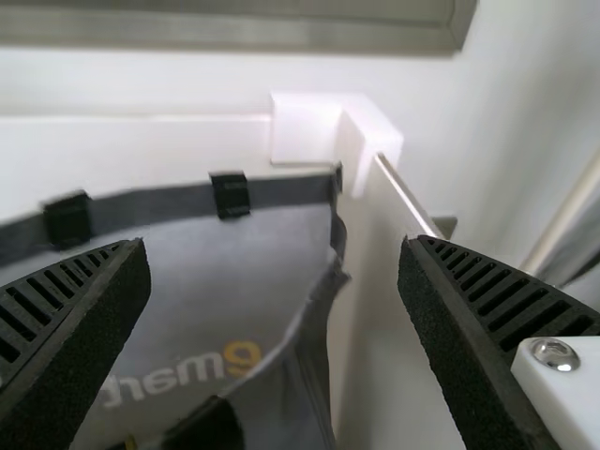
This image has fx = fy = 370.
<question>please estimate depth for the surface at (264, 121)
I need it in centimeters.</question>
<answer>~35.5 centimeters</answer>
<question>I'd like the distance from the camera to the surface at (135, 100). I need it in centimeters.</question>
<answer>~47.8 centimeters</answer>
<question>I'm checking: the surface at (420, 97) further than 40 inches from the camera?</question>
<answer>No</answer>
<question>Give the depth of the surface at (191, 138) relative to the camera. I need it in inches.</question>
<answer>~14.0 inches</answer>
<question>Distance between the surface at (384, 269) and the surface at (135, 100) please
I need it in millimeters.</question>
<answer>~387 millimeters</answer>
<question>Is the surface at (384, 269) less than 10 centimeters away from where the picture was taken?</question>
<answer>No</answer>
